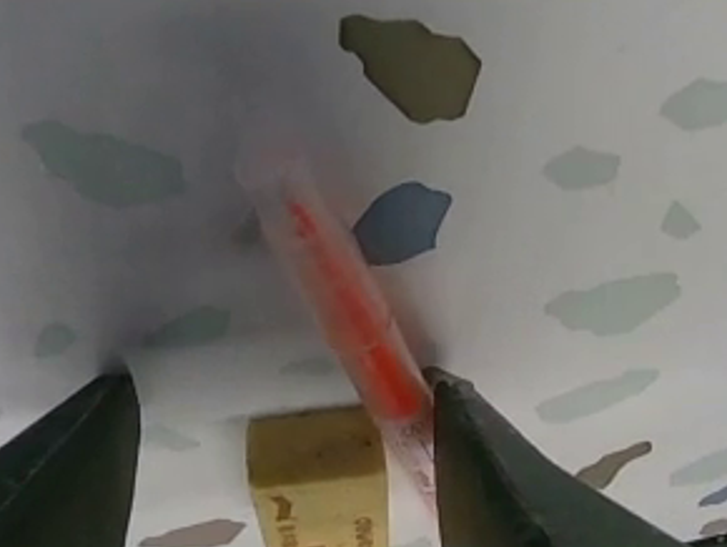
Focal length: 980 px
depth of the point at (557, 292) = 143 millimetres
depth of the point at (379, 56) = 104 millimetres
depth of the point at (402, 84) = 108 millimetres
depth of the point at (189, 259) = 126 millimetres
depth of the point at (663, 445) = 186 millimetres
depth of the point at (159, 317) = 136 millimetres
